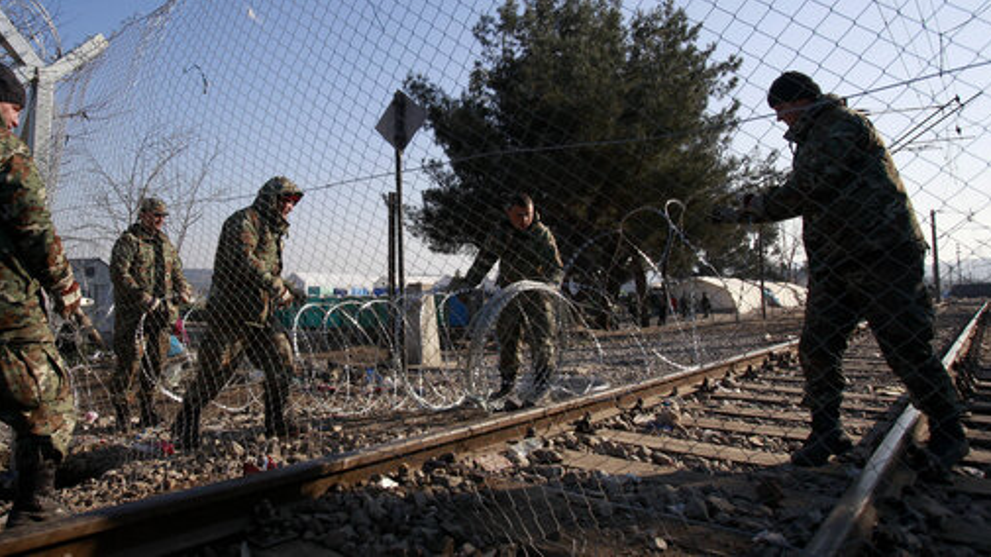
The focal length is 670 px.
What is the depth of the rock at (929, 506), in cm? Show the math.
Opposite edges: (911, 496), (947, 520)
Real span ≈ 15.7 cm
Span in pixels = √((947 - 911)² + (520 - 496)²) = 43 px
Depth = focal length × real span / span in pixels = 670 × 15.7 / 43 = 244.6 cm
